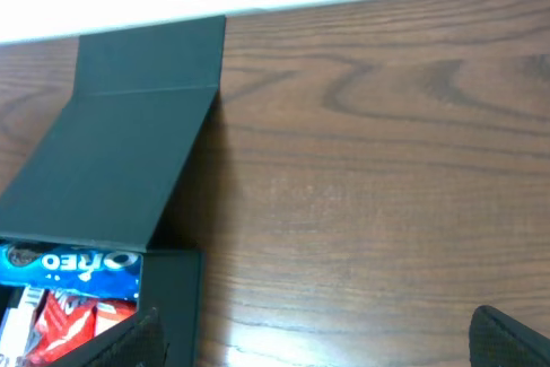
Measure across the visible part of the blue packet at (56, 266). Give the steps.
Physical size ≈ 3.8 cm
Endpoints: (55, 287), (59, 245)
Size in the image = √((59 - 55)² + (287 - 245)²) = 42 px
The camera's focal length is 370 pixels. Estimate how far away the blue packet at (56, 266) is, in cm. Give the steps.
Distance from the camera = focal length · physical size / size in the image = 370 · 3.8 / 42 = 33.5 cm
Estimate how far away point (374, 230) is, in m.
0.313
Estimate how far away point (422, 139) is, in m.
0.308
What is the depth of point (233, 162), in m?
0.360
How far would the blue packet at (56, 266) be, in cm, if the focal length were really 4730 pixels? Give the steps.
Distance from the camera = focal length · physical size / size in the image = 4730 · 3.8 / 42 = 428.0 cm
